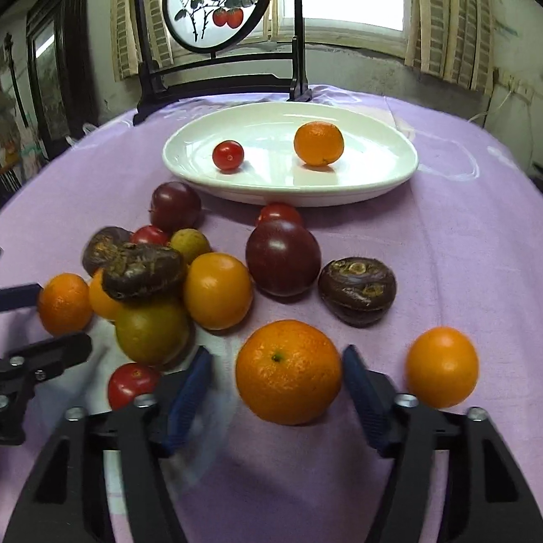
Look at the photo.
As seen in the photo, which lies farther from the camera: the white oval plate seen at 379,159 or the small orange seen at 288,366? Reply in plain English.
Looks like the white oval plate.
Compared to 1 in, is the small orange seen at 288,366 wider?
yep
